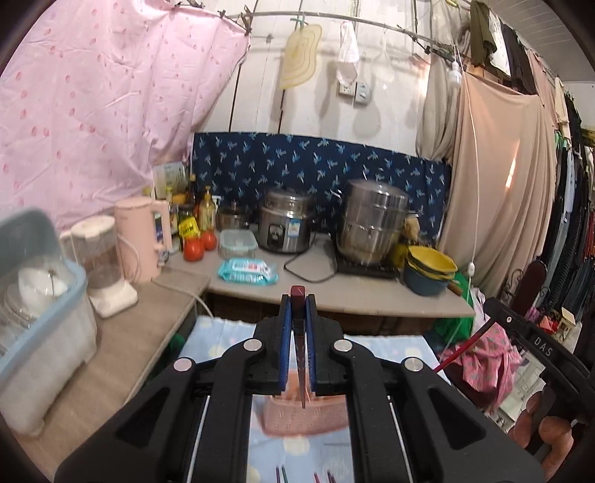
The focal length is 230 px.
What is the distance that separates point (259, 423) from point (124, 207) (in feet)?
2.050

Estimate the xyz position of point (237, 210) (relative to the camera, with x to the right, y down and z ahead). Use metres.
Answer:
(-0.310, -0.155, 1.127)

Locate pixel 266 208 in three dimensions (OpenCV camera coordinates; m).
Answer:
(-0.131, -0.134, 0.948)

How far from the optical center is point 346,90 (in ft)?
3.401

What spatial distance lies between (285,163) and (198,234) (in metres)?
0.557

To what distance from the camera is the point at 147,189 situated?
2.698ft

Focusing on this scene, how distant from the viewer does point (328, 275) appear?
89.4 cm

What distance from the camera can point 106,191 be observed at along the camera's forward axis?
1.851ft

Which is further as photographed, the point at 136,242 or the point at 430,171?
the point at 430,171

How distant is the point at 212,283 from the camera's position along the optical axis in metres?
0.717

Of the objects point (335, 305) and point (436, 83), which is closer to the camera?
point (335, 305)

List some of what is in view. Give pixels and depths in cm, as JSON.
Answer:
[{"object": "rice cooker", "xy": [285, 230], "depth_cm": 94.2}, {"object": "pink perforated utensil basket", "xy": [298, 418], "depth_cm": 28.5}, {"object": "grey counter", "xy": [335, 290], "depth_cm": 80.0}]

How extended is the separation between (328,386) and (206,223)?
3.558 ft

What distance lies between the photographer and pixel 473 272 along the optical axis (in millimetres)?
782

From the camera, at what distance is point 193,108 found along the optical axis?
902 millimetres

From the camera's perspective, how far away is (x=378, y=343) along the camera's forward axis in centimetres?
59.1

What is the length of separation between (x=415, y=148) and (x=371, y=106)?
0.361 m

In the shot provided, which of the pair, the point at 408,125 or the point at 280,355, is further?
the point at 408,125
